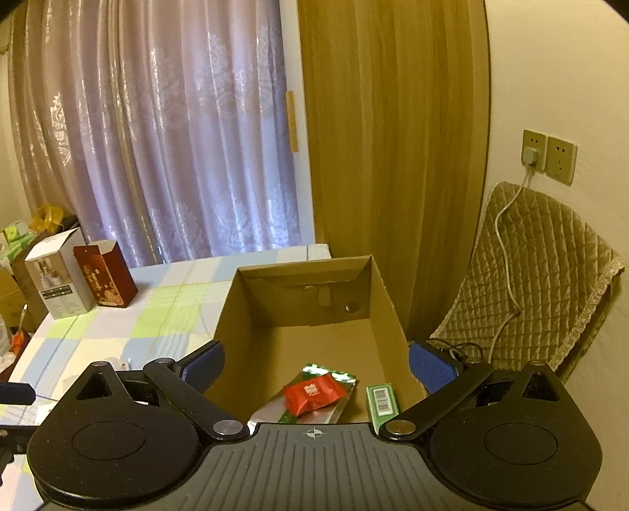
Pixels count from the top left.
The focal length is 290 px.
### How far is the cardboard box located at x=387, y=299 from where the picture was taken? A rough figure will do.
351 millimeters, roughly.

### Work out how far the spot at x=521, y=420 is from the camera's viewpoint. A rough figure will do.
Somewhere near 48 millimeters.

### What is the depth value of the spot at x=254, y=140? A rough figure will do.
I'd estimate 1339 millimeters.

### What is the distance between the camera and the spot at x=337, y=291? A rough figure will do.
It's about 468 millimeters away.

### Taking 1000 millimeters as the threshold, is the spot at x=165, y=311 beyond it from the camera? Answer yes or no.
no

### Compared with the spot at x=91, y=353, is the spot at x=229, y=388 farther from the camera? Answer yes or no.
no

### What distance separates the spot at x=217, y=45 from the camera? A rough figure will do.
1055 millimeters or so.

